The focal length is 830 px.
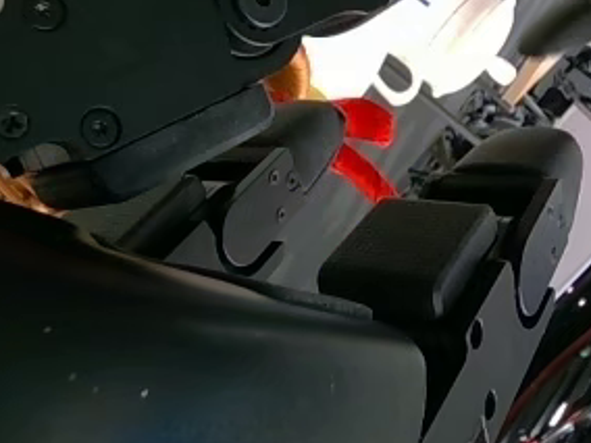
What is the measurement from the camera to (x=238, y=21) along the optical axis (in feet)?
0.283

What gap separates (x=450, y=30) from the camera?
0.568 metres

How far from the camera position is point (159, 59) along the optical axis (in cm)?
8.3

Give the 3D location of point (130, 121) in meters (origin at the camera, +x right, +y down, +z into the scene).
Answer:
(-0.016, -0.010, 0.083)

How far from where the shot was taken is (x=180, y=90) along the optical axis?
8.5 centimetres

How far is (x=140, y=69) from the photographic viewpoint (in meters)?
0.083

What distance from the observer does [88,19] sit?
0.079 metres

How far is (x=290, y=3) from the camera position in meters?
0.089

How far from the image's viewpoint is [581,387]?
500.5 cm

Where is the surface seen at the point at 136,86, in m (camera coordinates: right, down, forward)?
(-0.015, -0.013, 0.083)

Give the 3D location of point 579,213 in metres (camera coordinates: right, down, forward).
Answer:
(0.613, -0.015, 1.726)

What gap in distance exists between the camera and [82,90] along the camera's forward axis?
8.0 cm
